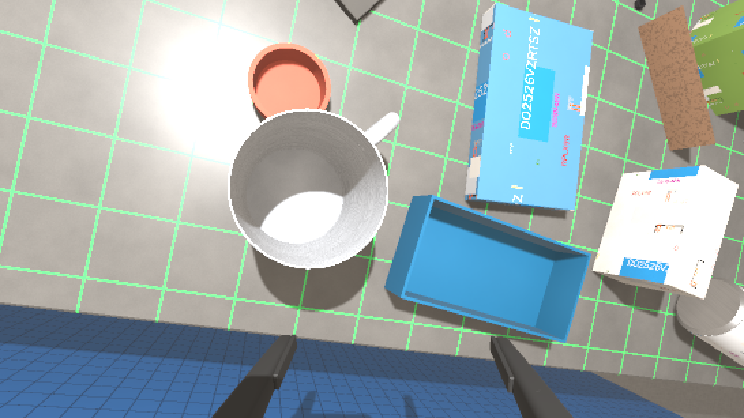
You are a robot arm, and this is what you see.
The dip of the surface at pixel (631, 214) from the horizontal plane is 90 deg.
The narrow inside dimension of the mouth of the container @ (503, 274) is 7.8 cm.
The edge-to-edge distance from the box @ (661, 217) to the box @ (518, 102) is 6.3 cm.
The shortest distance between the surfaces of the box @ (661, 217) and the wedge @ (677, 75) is 4.9 cm.
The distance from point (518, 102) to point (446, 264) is 15.7 cm.
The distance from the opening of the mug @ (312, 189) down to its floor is 10.7 cm.
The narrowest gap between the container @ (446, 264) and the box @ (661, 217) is 4.8 cm.
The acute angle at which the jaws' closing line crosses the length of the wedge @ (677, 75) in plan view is 68 deg.
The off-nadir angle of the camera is 15 deg.
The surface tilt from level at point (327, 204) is 0 deg.
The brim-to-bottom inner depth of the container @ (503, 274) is 4.0 cm.
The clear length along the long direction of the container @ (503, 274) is 15.9 cm.
